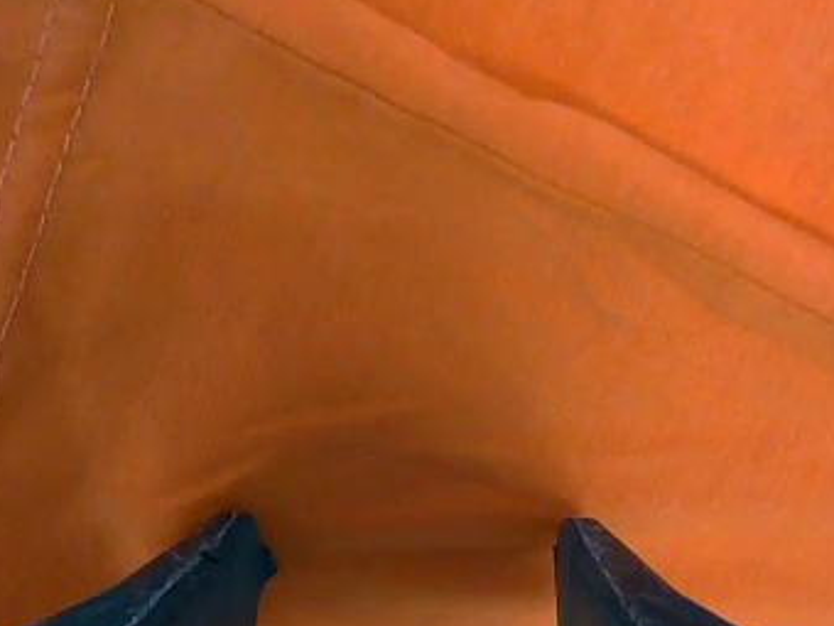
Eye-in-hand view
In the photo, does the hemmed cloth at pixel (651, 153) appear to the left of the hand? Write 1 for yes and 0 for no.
0

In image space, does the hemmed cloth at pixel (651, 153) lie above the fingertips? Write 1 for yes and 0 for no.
1.

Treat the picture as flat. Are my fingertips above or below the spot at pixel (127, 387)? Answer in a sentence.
In the picture, the fingertips are below the spot at pixel (127, 387).

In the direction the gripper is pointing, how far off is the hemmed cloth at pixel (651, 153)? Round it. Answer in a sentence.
Projected onto the approach axis, the distance from the fingertips to the hemmed cloth at pixel (651, 153) comes to 3 centimeters.

